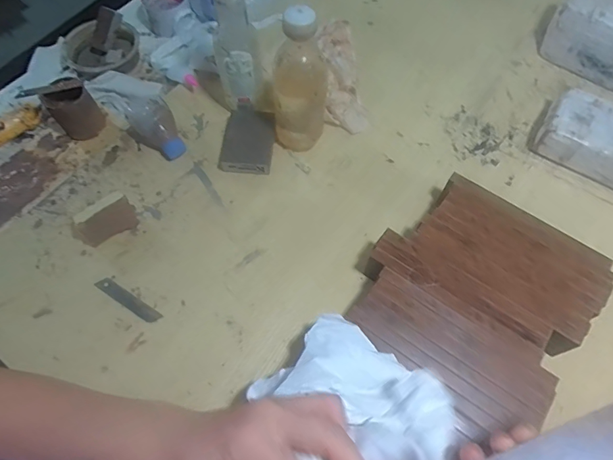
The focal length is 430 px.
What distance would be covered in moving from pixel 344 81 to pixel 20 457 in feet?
2.051

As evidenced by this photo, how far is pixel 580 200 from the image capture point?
61.7 centimetres

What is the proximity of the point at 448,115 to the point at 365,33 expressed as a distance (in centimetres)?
20.8

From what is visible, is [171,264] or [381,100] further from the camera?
[381,100]

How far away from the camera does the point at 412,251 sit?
1.704 ft

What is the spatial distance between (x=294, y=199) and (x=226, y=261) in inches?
5.25

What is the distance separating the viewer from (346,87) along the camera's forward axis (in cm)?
70.5

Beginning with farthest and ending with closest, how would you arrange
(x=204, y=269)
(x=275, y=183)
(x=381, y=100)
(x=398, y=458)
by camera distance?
1. (x=381, y=100)
2. (x=275, y=183)
3. (x=204, y=269)
4. (x=398, y=458)

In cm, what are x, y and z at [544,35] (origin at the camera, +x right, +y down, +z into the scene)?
(40.9, -33.4, 74.2)

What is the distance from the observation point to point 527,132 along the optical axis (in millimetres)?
681

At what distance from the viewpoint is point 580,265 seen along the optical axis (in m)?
0.513

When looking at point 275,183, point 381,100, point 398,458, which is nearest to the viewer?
point 398,458

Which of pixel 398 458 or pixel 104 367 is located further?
pixel 104 367

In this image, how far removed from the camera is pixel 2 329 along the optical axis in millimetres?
536

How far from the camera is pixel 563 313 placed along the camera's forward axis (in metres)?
0.490

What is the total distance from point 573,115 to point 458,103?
165 millimetres

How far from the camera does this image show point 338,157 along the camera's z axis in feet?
2.167

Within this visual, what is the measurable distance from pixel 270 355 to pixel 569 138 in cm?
50.5

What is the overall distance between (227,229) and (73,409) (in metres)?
0.318

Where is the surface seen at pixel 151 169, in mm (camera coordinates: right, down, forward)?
(-230, -90, 643)

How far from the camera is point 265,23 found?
812mm

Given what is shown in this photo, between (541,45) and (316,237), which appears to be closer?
(316,237)

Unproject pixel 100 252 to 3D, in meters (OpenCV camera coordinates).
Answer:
(-0.279, 0.030, 0.588)
